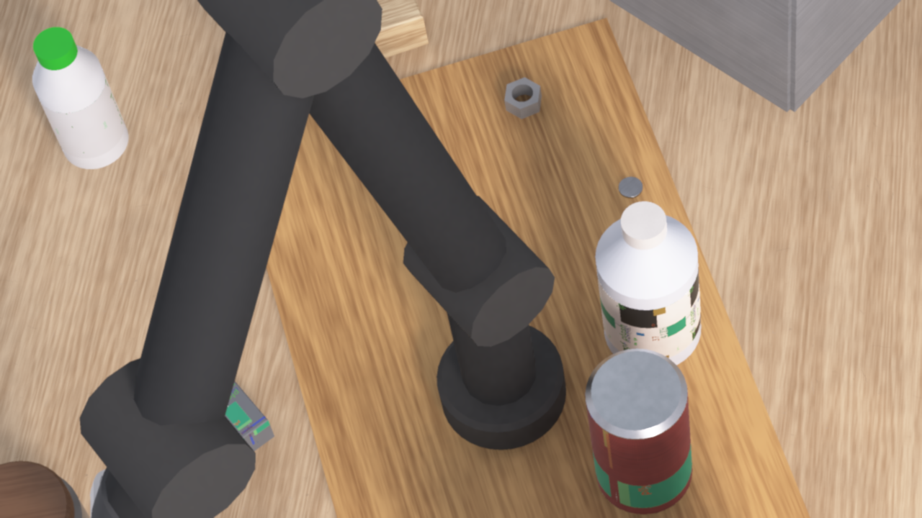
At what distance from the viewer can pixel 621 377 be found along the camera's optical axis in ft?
4.95

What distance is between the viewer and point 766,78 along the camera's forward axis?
1.74 metres

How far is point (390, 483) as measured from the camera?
1.62 meters

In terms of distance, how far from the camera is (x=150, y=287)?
173.3cm

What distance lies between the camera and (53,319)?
5.668 ft

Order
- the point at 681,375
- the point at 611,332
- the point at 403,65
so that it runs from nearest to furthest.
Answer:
the point at 681,375 < the point at 611,332 < the point at 403,65

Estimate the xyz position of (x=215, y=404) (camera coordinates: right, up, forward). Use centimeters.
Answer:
(-13.2, -7.8, 124.8)

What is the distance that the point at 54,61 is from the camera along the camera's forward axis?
1.70 m

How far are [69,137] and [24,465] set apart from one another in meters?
0.33

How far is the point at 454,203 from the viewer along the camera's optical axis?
1.38 meters

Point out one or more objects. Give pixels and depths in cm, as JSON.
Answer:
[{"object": "can", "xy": [639, 431], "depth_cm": 148.7}, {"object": "coin", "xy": [630, 187], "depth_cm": 172.7}]

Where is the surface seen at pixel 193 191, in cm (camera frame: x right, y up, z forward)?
(-13.9, 3.5, 120.8)

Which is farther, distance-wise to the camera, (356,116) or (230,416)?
(230,416)

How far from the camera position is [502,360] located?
61.19 inches

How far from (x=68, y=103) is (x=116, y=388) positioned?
1.669 feet

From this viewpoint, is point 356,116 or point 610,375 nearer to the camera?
point 356,116

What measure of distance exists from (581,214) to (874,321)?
0.752 feet

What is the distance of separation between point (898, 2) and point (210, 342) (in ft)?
2.53
